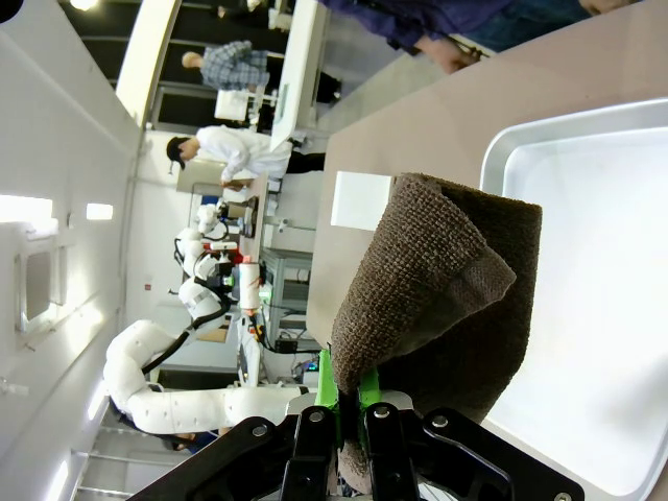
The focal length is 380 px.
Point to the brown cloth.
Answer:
(438,283)

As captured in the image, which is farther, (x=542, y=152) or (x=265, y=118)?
(x=265, y=118)

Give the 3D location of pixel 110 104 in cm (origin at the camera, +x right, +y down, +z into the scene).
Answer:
(-252.8, -172.0, 354.8)

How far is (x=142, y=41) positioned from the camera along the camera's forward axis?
182.46 inches

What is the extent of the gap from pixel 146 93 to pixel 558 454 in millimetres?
6053

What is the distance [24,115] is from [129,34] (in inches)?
149.95

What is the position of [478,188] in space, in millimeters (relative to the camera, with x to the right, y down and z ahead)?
(191, -91, 477)

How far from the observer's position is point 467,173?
1.651 ft

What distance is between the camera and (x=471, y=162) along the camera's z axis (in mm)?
494

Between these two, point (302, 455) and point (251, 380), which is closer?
point (302, 455)

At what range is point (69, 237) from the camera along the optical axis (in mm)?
2978

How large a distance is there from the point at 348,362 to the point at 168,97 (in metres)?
6.396

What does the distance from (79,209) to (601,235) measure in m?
4.011

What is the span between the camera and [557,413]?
314mm

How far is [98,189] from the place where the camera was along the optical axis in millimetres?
3703

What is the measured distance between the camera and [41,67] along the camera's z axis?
1.788 metres

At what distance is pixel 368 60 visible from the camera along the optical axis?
3.162 m

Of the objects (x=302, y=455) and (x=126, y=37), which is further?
(x=126, y=37)
